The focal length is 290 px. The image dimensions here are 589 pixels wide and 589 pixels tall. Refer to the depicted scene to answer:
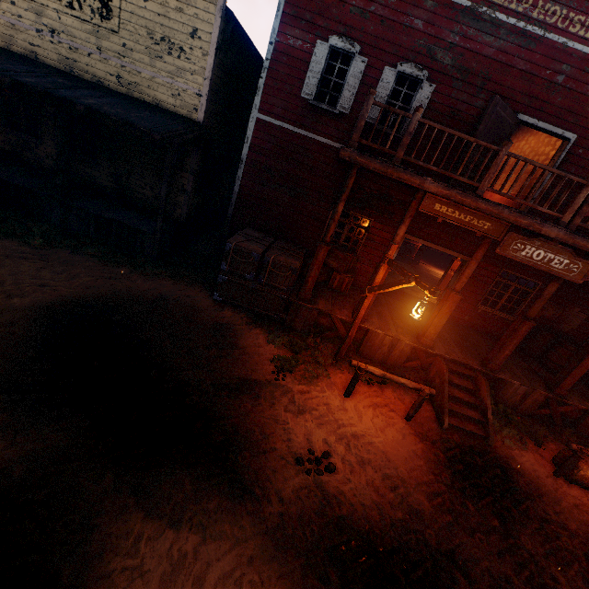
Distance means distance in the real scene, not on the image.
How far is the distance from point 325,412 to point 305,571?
2.68 m

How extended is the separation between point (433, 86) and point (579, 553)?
424 inches

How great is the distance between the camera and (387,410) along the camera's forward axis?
6805 mm

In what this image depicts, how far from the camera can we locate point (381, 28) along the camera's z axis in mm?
7848

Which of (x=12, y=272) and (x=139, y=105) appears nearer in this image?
(x=12, y=272)

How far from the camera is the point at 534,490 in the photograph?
6.14 m

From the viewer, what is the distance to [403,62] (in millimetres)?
8008

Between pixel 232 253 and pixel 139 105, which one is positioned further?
pixel 139 105

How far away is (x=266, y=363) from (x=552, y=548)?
609cm

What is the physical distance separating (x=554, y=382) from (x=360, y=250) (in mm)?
6725

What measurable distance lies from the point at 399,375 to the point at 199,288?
6.30 meters

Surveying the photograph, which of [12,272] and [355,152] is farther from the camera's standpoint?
[12,272]

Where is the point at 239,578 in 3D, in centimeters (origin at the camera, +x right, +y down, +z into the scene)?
(-63, 327, 339)

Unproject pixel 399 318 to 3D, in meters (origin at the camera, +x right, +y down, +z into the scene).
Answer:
(3.33, 0.77, 9.30)

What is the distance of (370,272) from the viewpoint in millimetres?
10461

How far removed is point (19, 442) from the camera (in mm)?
3852

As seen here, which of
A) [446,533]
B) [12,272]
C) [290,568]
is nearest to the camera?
[290,568]

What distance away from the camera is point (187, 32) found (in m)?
8.35

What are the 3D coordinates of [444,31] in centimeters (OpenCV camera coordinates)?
(394, -688, 771)

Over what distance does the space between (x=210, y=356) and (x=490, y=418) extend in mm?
6826

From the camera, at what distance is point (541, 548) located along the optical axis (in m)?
5.00

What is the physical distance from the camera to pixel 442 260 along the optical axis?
20359mm

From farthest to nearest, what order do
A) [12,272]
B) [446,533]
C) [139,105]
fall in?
[139,105] → [12,272] → [446,533]
